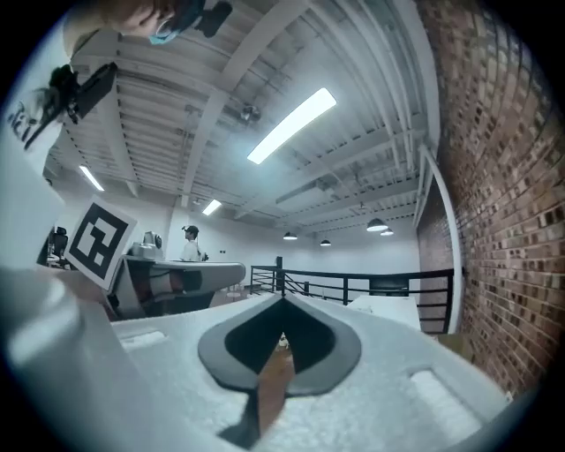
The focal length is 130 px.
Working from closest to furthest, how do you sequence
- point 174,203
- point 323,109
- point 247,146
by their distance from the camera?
point 323,109, point 247,146, point 174,203

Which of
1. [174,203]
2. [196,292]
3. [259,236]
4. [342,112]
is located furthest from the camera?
[259,236]

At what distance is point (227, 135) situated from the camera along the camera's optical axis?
5.873 feet

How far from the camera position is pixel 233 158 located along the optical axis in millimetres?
2338

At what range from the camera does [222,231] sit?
15.041 feet

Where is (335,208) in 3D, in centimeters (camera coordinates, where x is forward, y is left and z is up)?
(395.8, -160.5, 53.5)

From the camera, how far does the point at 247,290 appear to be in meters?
4.661

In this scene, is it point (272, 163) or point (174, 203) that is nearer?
point (272, 163)

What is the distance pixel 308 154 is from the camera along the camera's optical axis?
88.12 inches

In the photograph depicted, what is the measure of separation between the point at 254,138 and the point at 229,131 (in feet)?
1.367

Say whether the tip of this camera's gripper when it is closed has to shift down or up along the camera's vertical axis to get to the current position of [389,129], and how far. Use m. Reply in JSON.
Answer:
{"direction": "up", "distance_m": 1.195}

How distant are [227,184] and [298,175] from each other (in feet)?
6.174

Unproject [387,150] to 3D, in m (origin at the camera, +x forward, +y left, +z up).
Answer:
(1.857, -1.876, 1.366)

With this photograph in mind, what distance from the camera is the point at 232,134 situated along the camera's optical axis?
1789 mm

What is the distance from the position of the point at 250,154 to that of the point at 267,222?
15.053 ft

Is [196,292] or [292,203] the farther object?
[292,203]

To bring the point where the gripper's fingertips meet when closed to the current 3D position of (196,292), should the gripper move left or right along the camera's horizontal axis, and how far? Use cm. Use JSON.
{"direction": "left", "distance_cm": 8.3}

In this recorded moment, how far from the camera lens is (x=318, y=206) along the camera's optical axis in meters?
4.463

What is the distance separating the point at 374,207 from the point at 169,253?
7.097m

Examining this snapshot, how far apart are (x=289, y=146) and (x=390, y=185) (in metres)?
2.809

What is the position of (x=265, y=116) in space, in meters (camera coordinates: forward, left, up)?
(1.526, 0.258, 1.501)

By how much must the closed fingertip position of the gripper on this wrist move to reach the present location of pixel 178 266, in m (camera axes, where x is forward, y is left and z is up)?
(0.000, 0.095, 0.014)

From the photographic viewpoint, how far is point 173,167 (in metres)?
2.368

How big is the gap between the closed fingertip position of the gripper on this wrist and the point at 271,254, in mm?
5978

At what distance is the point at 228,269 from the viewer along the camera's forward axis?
0.488ft

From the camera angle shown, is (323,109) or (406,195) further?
(406,195)

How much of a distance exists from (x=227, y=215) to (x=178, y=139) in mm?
3297
